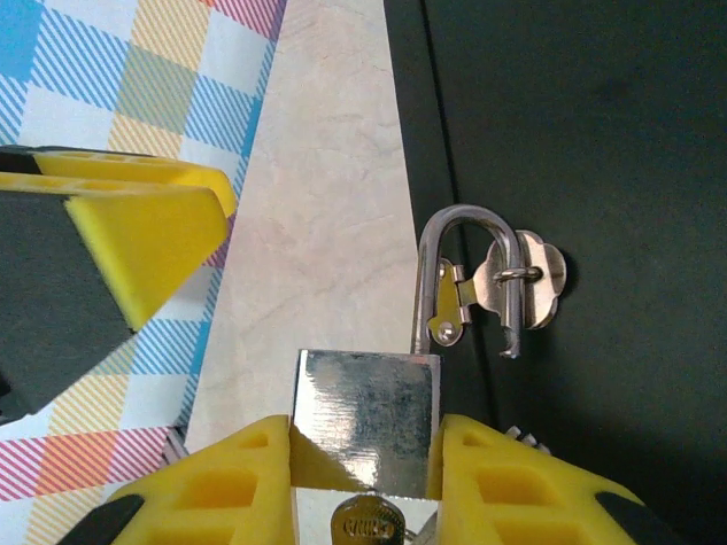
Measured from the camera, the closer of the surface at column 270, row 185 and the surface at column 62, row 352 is the surface at column 62, row 352.
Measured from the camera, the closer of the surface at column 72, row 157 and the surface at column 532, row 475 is the surface at column 532, row 475.
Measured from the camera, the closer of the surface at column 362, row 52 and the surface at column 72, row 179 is the surface at column 72, row 179.
